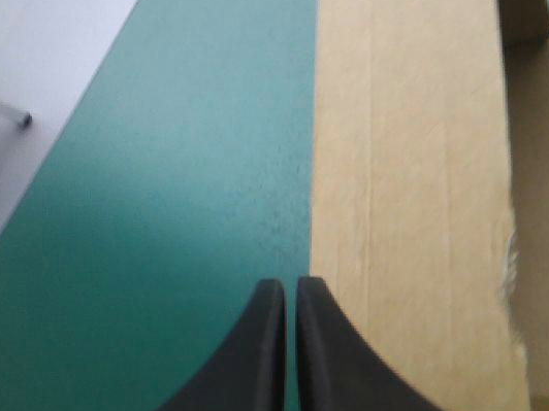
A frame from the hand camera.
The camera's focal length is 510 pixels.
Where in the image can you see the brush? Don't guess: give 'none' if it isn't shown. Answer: none
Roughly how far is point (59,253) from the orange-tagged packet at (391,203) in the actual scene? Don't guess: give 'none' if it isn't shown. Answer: none
Can you see the teal-green cover? (yes/no) Answer: yes
